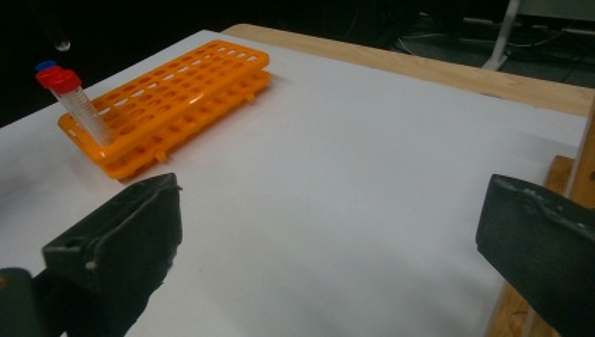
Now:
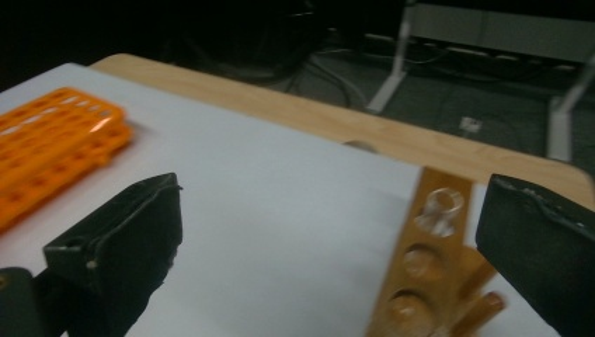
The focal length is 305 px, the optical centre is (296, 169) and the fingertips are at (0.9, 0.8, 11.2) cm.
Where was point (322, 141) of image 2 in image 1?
[451, 89]
